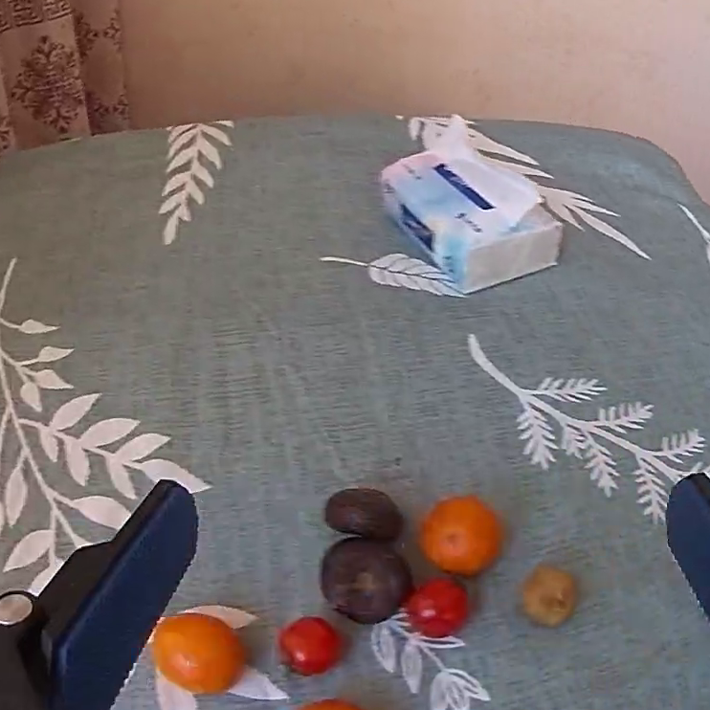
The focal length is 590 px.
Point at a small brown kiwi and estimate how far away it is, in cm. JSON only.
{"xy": [360, 510], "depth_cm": 26.2}
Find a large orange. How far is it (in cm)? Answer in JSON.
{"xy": [461, 531], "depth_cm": 26.3}
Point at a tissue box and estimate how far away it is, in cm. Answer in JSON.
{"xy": [445, 203], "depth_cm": 44.1}
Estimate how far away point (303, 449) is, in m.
0.323
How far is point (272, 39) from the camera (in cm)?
105.0
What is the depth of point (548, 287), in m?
0.446
